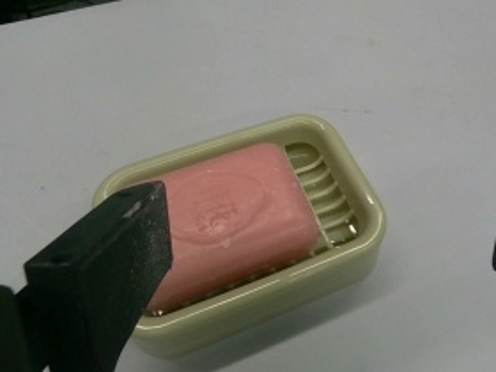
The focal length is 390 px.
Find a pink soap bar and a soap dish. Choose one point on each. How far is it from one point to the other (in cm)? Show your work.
Pink soap bar: at (243, 222), depth ≈ 15.6 cm
Soap dish: at (176, 333), depth ≈ 14.8 cm
Difference across the image ≈ 4.9 cm
Depth difference = 15.6 - 14.8 = 0.8 cm
Total distance = √(difference across the image² + depth difference²) = √(4.9² + 0.8²) = 5.0 cm
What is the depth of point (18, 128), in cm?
23.5
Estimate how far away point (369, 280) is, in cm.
18.8
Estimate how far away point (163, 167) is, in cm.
18.6
